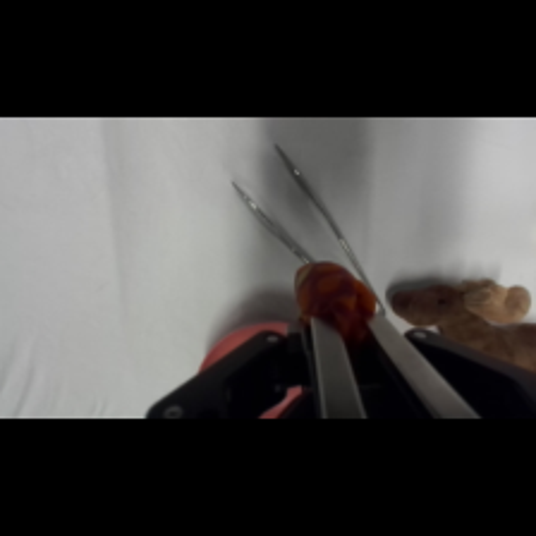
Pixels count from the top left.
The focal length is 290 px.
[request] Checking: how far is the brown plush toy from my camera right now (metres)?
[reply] The brown plush toy sits about 0.300 metres away.
